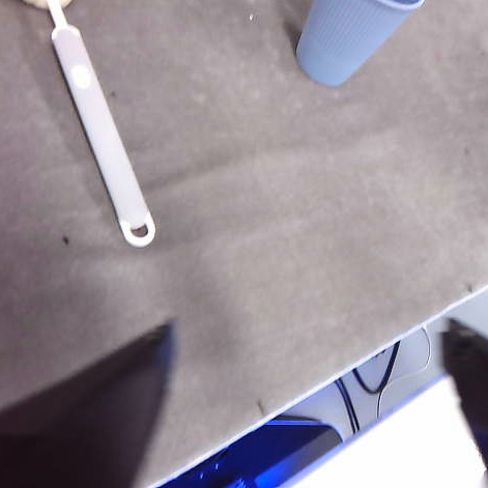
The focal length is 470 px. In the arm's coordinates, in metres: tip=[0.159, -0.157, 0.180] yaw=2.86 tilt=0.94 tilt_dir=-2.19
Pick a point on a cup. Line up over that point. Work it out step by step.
Cup: at (352, 33)
Going straight down, the gripper lands at: (185, 422)
Gap right in the picture ≈ 0.076 m
Gap up in the picture ≈ 0.272 m
Picture right, in the arm's axes = (cos(yaw), sin(yaw)) = (cos(2.86), sin(2.86)) = (-0.961, 0.278)
Picture up, in the arm's axes = (-sin(yaw), cos(yaw)) = (-0.278, -0.961)
Move = gap right × picture right + gap up × picture up = 0.076 × (-0.961, 0.278) + 0.272 × (-0.278, -0.961) = (-0.149, -0.240) m
New position = tip + move = (0.159, -0.157) + (-0.149, -0.240) = (0.010, -0.397) m
Length of the move = √((-0.149)² + (-0.240)²) = 0.282 m
Lined up to begin with (within 0.02 m)? 0.282 ≥ 0.02, so no
